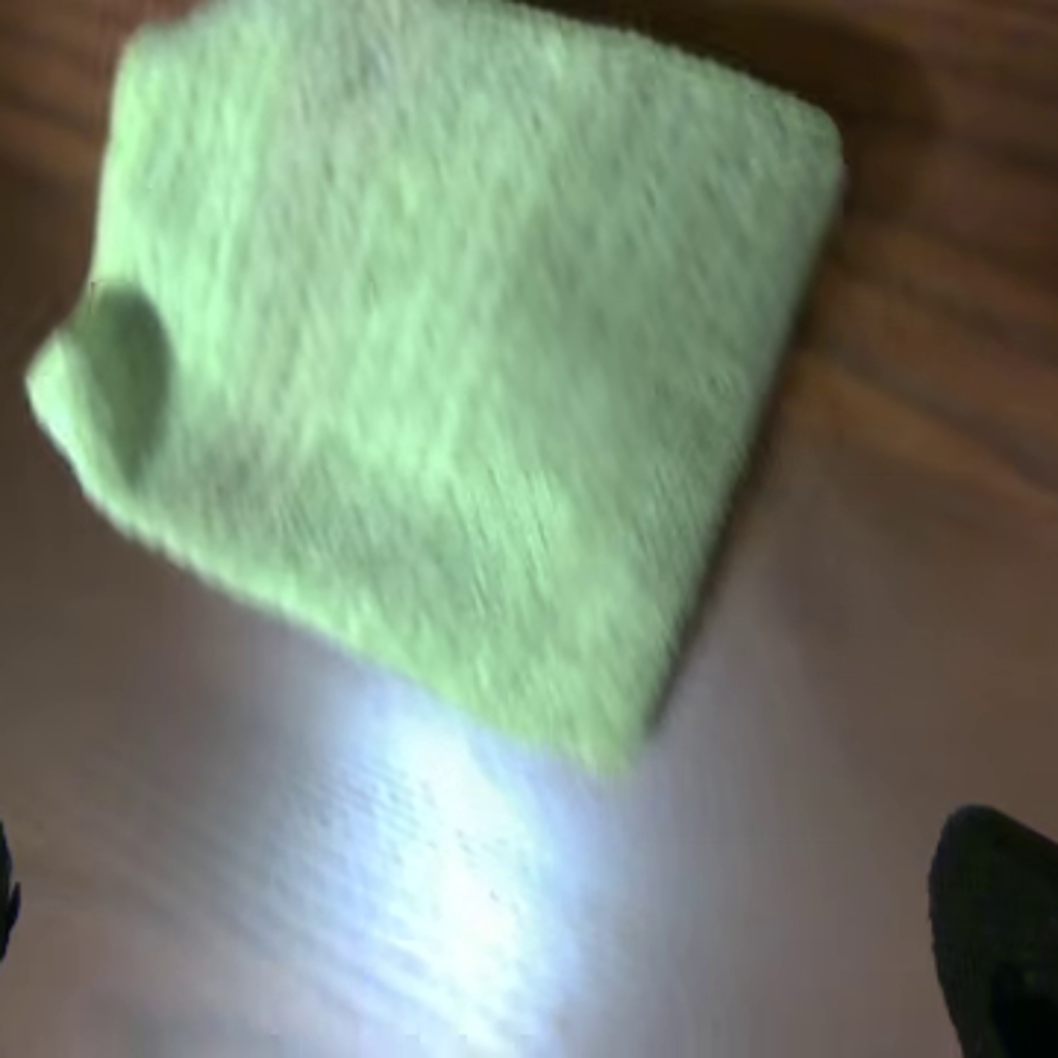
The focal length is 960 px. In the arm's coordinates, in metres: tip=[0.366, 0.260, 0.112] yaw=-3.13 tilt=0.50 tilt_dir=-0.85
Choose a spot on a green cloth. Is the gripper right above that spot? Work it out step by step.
Green cloth: at (439, 383)
Spot straight below the gripper: (627, 679)
Error right in the image ≈ -0.031 m
Error up in the image ≈ 0.055 m
Image right, in the arm's axes = (cos(yaw), sin(yaw)) = (cos(-3.13), sin(-3.13)) = (-1.000, -0.012)
Image up, in the arm's axes = (-sin(yaw), cos(yaw)) = (0.012, -1.000)
Move = error right × image right + error up × image up = -0.031 × (-1.000, -0.012) + 0.055 × (0.012, -1.000) = (0.032, -0.055) m
Goal = tip + move = (0.366, 0.260) + (0.032, -0.055) = (0.398, 0.205) m
Length of the move = √(0.032² + (-0.055)²) = 0.064 m
Lined up (within 0.02 m)? 0.064 ≥ 0.02, so no
